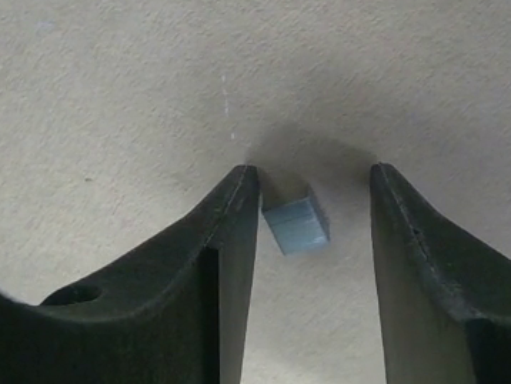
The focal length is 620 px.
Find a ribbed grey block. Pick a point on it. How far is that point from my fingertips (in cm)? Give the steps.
Where the fingertips would meet: pixel (313, 175), depth ≈ 15.0 cm
Ribbed grey block: pixel (297, 221), depth ≈ 15.3 cm
Forward = object depth - fingertip depth = 15.3 - 15.0 = 0.3 cm
Right of the fingertips ≈ -0.4 cm
Down from the fingertips ≈ 1.2 cm
Straight-line distance = √(forward² + right² + down²) = √(0.3² + (-0.4)² + 1.2²) = 1.3 cm
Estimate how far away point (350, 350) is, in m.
0.179
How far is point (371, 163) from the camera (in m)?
0.151
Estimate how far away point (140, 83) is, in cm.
14.1
